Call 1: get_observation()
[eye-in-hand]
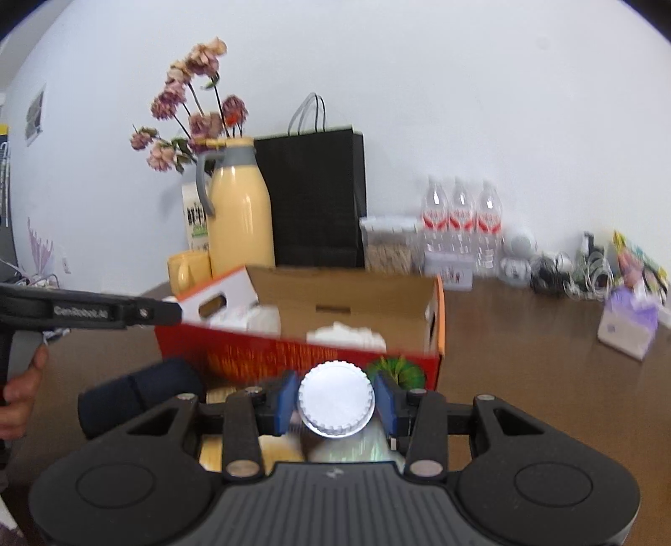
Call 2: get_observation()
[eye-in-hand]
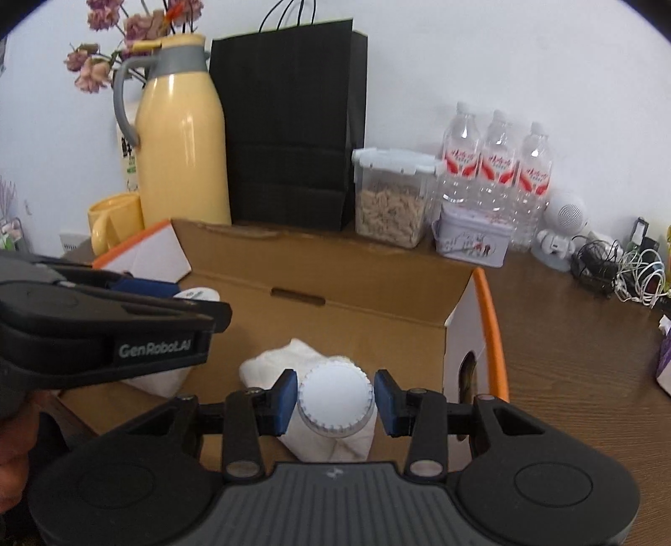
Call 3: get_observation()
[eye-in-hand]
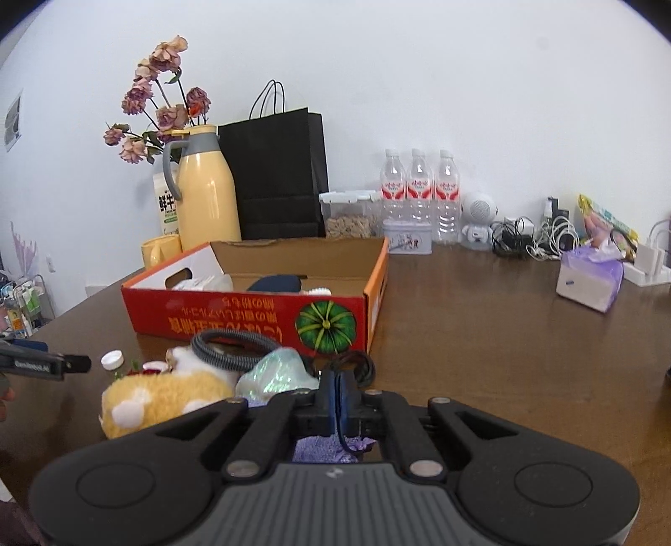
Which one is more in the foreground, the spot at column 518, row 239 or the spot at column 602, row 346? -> the spot at column 602, row 346
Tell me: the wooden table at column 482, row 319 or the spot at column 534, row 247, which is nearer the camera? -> the wooden table at column 482, row 319
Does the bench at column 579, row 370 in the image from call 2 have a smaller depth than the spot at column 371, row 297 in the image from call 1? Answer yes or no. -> yes
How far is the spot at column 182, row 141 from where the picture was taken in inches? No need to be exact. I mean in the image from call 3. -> 21 inches
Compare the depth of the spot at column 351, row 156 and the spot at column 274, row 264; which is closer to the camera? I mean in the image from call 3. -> the spot at column 274, row 264
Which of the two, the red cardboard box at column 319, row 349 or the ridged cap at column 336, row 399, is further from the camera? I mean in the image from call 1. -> the red cardboard box
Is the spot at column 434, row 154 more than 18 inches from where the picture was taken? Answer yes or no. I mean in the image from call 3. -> yes
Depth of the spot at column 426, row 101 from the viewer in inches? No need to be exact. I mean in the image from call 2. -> 17 inches
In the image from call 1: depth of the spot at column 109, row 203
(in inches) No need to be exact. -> 39 inches
